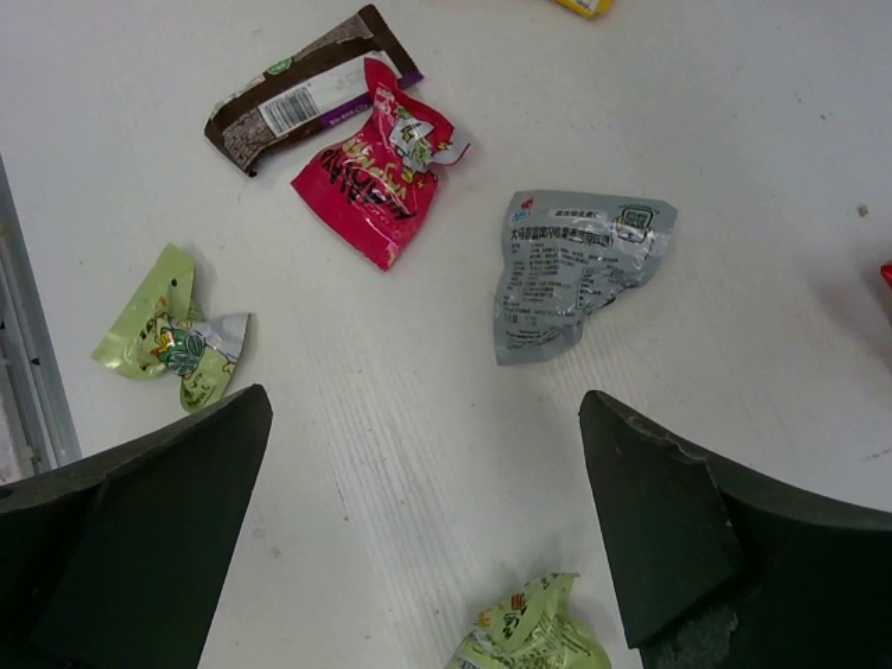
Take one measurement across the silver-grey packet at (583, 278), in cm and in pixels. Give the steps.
Real size: about 8.0 cm
Opposite edges: (577, 341), (592, 194)
Size in pixels = sqrt((592 - 577)^2 + (341 - 194)^2) = 148 px
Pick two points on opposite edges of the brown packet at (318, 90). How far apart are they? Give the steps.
Real size: about 12.9 cm
Opposite edges: (221, 152), (397, 40)
Size in pixels = sqrt((397 - 221)^2 + (152 - 40)^2) = 209 px
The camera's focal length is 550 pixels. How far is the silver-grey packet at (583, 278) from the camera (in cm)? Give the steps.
Distance from the camera = focal length * real size / size in pixels = 550 * 8.0 / 148 = 29.7 cm
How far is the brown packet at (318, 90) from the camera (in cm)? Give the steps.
Distance from the camera = focal length * real size / size in pixels = 550 * 12.9 / 209 = 33.9 cm
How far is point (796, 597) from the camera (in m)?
0.061
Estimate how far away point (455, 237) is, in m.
0.321
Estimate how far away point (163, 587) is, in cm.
9.6
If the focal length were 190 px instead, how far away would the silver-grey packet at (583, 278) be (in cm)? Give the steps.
Distance from the camera = focal length * real size / size in pixels = 190 * 8.0 / 148 = 10.3 cm
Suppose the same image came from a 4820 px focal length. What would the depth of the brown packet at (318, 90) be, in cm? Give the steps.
Distance from the camera = focal length * real size / size in pixels = 4820 * 12.9 / 209 = 297.5 cm
